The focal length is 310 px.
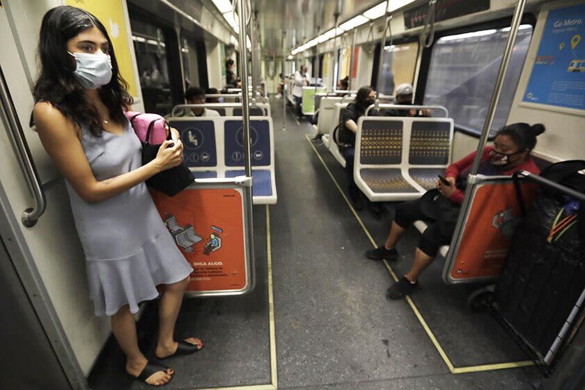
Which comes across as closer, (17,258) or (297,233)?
(17,258)

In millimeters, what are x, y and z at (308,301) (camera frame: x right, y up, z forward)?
(127, -826, 2436)

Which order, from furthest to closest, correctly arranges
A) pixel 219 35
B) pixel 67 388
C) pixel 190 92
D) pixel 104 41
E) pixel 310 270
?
1. pixel 219 35
2. pixel 190 92
3. pixel 310 270
4. pixel 67 388
5. pixel 104 41

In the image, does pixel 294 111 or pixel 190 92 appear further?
pixel 294 111

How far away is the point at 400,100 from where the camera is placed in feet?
14.3

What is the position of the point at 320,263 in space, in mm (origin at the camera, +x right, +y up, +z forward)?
(262, -637, 2906)

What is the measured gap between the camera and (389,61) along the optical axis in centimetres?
706

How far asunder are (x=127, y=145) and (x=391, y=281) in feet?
7.43

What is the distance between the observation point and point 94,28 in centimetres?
114

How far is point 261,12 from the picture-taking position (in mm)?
5672

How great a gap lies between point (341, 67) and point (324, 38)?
85.8 inches

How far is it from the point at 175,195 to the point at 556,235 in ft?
6.69

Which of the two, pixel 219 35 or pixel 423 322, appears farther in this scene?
pixel 219 35

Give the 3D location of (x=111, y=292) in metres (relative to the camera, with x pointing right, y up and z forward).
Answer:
(-0.82, -0.44, 1.42)

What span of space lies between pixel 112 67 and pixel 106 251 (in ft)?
2.56

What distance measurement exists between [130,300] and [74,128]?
2.63 ft

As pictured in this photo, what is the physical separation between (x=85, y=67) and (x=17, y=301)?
0.98 metres

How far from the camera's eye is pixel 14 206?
3.89 ft

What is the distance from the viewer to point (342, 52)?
10312 mm

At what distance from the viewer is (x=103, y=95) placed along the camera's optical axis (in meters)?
1.32

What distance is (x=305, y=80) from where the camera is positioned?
418 inches

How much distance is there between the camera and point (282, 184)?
4805 mm

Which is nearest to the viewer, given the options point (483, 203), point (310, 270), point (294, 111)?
point (483, 203)
